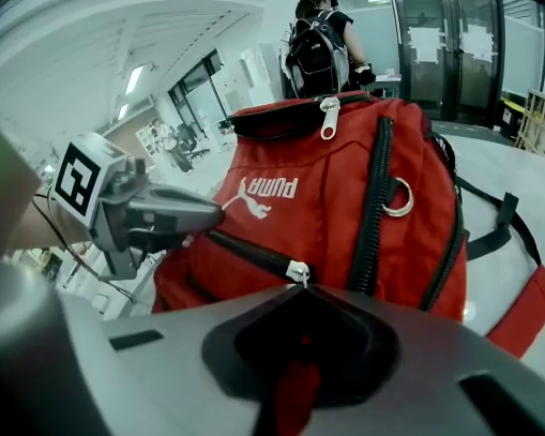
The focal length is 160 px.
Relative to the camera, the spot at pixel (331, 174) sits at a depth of 4.6 in.
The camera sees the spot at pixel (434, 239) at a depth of 3.1 in.
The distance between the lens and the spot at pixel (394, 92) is 45.1 in.
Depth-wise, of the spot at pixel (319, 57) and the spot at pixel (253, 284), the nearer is the spot at pixel (253, 284).
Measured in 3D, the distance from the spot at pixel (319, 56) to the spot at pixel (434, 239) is 39.4 in.
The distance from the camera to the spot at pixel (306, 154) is 6.0 in.
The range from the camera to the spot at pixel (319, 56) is 23.1 in.
